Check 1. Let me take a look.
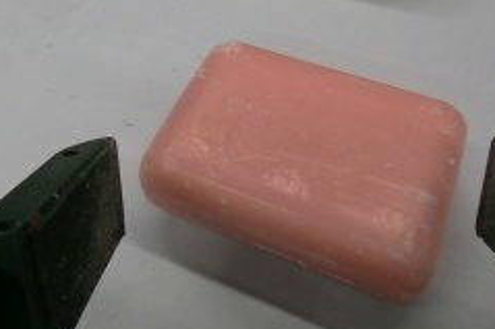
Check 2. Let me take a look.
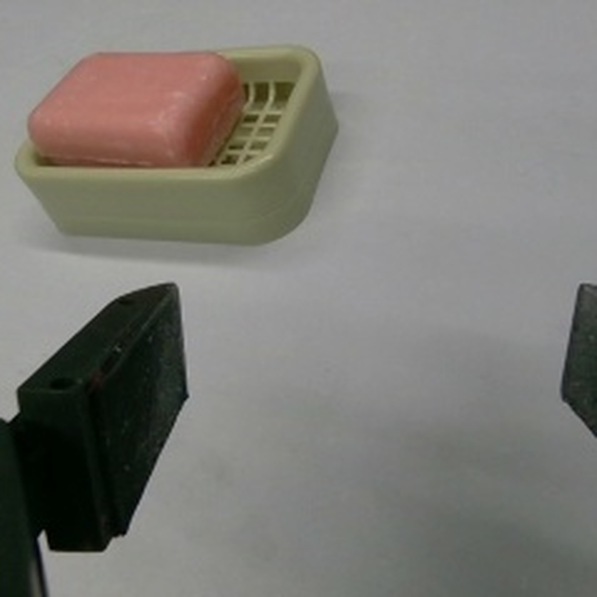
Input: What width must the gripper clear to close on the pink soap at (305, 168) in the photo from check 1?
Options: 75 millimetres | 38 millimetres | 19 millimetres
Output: 75 millimetres
